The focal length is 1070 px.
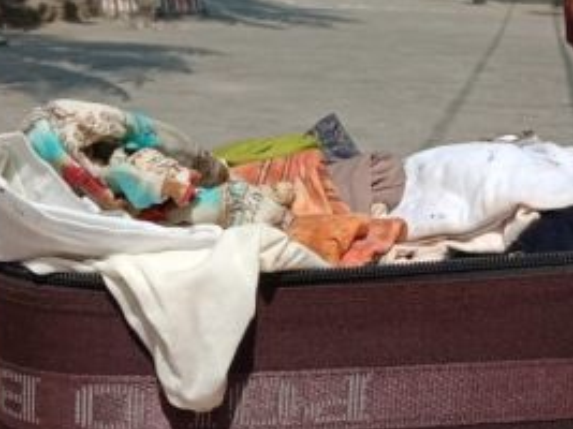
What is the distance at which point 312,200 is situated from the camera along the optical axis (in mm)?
1925

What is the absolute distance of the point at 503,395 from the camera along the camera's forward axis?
1.23 meters

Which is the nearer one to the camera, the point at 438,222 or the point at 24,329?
the point at 24,329

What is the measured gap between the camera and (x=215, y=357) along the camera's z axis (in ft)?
3.80

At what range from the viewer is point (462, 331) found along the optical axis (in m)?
1.21

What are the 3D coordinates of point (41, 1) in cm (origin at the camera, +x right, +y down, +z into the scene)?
(-308, -271, 1379)

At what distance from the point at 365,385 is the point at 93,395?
0.30 meters

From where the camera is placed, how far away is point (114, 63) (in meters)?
9.38

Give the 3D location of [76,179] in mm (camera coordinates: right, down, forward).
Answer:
(-272, -47, 1430)

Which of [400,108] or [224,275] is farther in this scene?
[400,108]

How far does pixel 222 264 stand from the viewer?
116cm

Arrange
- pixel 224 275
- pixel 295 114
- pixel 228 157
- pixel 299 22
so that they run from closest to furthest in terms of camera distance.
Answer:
pixel 224 275, pixel 228 157, pixel 295 114, pixel 299 22

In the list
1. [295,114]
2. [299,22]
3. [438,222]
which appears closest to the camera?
[438,222]

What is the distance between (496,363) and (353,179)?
82 cm

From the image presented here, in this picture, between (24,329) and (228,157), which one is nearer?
(24,329)

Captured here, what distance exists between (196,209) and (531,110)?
5.57 metres

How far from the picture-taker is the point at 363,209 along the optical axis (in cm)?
194

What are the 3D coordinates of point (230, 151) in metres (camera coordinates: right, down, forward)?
(-0.12, -0.13, 2.29)

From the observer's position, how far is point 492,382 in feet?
4.02

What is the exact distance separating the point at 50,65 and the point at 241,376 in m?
8.33

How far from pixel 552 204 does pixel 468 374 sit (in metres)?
0.35

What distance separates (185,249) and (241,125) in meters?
4.86

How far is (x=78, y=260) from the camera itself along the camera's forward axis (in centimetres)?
122
